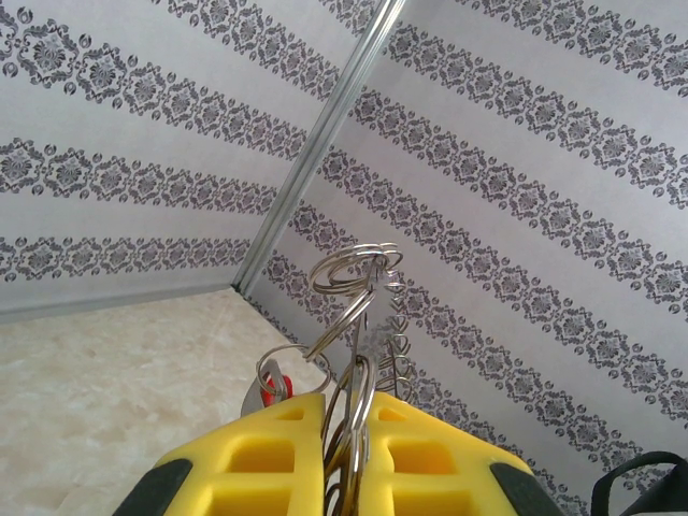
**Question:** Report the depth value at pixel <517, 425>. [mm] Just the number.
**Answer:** 744

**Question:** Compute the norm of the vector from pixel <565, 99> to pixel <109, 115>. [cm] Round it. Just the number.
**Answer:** 69

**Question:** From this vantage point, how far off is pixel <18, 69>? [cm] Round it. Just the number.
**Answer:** 44

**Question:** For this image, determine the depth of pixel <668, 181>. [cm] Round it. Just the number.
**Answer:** 63

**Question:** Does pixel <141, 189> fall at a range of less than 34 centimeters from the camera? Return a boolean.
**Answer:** False

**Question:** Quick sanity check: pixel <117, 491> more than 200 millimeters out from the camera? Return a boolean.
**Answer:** True

